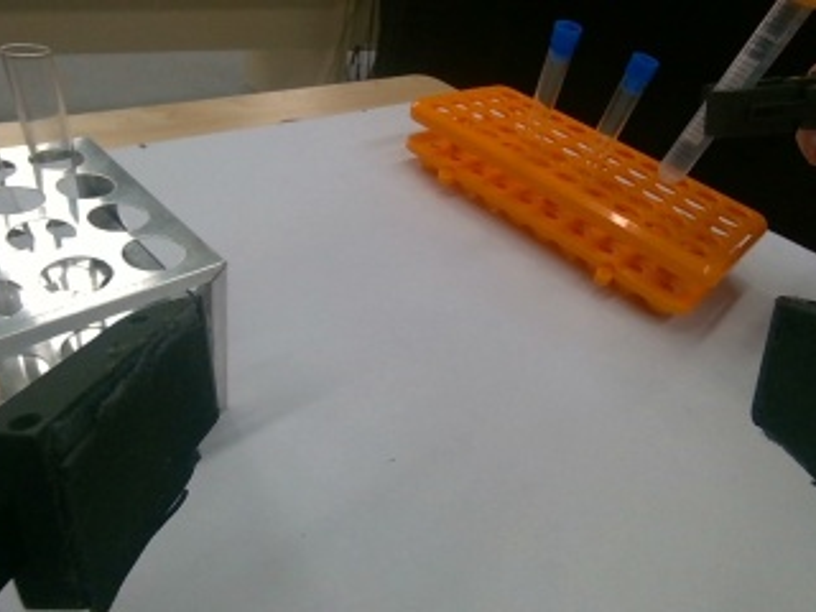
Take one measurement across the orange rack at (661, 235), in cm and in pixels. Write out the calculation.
Actual size ≈ 23.7 cm
Opposite edges: (412, 112), (725, 272)
Size in pixels = √((725 − 412)² + (272 − 112)²) = 352 px
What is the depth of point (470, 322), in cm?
30.5
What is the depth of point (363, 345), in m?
0.273
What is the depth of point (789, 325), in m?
0.085
